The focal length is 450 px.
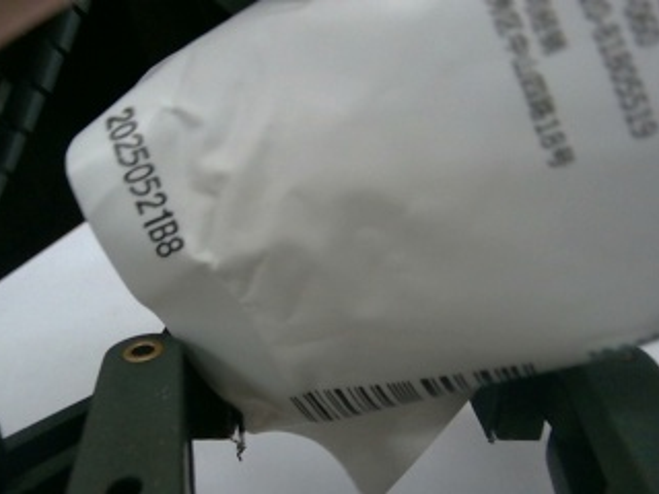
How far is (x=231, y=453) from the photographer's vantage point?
175 millimetres

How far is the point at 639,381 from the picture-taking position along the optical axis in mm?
65

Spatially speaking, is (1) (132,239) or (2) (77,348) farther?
(2) (77,348)

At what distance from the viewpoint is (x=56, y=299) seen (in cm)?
30.3

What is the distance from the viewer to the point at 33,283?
13.09 inches

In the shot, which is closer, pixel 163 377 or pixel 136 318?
pixel 163 377

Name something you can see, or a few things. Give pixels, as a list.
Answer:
- crinkled white plastic pouch (452, 196)

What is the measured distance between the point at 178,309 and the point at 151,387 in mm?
12

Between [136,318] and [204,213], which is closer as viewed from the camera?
[204,213]

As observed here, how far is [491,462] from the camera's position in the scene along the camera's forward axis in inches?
5.98

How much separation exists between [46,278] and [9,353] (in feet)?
0.270

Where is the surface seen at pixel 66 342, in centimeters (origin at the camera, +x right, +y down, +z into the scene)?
(-15.7, 5.7, 26.0)

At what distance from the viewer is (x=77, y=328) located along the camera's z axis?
0.269m

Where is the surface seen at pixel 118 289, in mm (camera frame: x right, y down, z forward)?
(-142, 28, 294)

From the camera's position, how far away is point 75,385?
228 millimetres

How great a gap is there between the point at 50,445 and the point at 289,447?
12.1 centimetres

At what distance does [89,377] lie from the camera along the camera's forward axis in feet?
0.756

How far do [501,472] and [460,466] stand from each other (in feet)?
0.042
